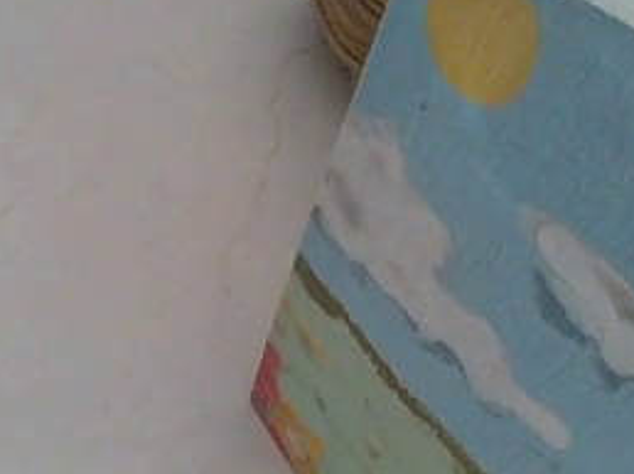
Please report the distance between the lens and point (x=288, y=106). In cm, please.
about 51.3 cm

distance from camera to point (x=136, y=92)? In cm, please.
about 49.4 cm

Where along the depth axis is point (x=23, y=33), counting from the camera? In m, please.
about 0.497 m

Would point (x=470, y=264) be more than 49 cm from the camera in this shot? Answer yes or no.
no

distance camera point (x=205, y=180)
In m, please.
about 0.474 m

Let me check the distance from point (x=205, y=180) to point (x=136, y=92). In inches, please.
about 2.5 in

